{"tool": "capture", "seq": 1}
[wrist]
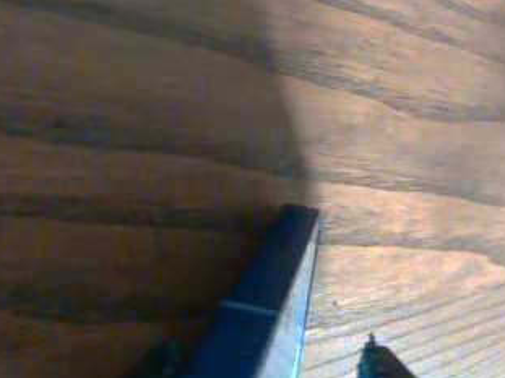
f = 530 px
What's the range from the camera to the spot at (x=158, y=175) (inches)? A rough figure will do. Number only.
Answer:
3
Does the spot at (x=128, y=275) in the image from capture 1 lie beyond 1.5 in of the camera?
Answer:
Yes.
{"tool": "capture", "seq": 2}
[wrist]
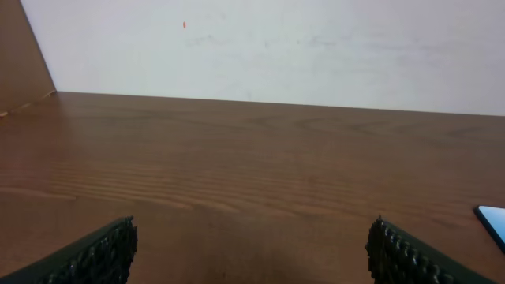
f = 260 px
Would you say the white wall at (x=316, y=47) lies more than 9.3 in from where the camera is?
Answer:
Yes.
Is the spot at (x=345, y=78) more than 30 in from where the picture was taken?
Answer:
No.
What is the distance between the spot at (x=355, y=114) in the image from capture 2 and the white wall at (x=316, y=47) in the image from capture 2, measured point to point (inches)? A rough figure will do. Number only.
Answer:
7
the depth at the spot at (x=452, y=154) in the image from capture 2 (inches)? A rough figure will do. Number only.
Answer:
18
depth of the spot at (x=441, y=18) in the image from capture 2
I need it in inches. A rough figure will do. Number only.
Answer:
20
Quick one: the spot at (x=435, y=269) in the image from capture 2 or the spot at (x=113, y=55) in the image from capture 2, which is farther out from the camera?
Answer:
spot at (x=113, y=55) in the image from capture 2
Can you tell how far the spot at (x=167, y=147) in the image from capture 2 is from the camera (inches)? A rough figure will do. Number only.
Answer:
17
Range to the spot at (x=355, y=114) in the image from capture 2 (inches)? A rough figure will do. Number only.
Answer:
23
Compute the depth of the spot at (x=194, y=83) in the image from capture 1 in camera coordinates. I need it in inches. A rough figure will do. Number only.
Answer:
3
